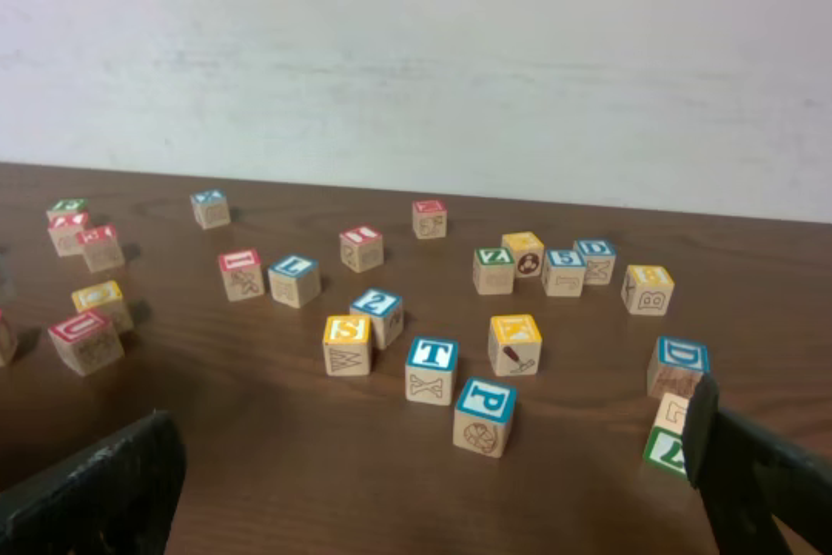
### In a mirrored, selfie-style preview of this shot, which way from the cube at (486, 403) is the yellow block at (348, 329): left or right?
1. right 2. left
1. right

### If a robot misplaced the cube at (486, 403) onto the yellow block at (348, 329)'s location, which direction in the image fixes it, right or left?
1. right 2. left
1. right

